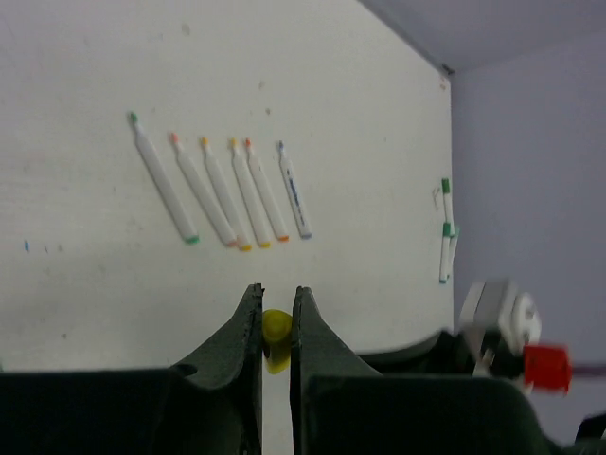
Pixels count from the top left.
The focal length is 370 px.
What's the depth to the small yellow plastic cap at x=275, y=333?
[a] 6.3 centimeters
[b] 11.6 centimeters
[b]
What's the depth to pixel x=193, y=282?
[a] 31.8 centimeters
[b] 18.6 centimeters
[a]
What's the depth to pixel x=521, y=369?
[a] 51.2 centimeters
[b] 11.1 centimeters
[c] 18.5 centimeters
[d] 30.7 centimeters
[c]
What's the depth to pixel x=383, y=354?
[a] 29.2 centimeters
[b] 43.0 centimeters
[a]
What's the depth to pixel x=83, y=103?
[a] 54.9 centimeters
[b] 25.5 centimeters
[b]
